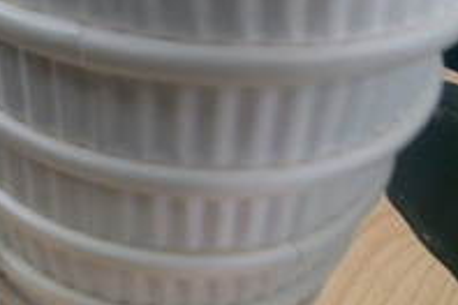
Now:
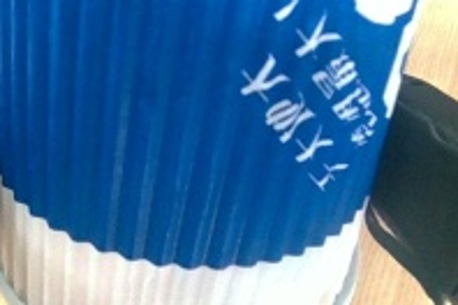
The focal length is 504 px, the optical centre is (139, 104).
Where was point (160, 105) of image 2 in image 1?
moved
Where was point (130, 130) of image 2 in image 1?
moved
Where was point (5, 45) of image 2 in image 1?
moved
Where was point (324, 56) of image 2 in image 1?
moved
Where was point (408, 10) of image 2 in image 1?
moved
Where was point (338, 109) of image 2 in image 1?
moved
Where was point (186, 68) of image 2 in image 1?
moved
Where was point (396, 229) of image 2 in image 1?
on the gripper
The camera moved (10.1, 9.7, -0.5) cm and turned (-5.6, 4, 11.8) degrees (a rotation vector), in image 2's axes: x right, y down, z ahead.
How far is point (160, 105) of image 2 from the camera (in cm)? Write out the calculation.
In image 1: it moved, so can't triangulate
Depth by eye ~ 6.3 cm
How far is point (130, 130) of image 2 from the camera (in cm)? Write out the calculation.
In image 1: it moved, so can't triangulate
Depth by eye ~ 6.6 cm
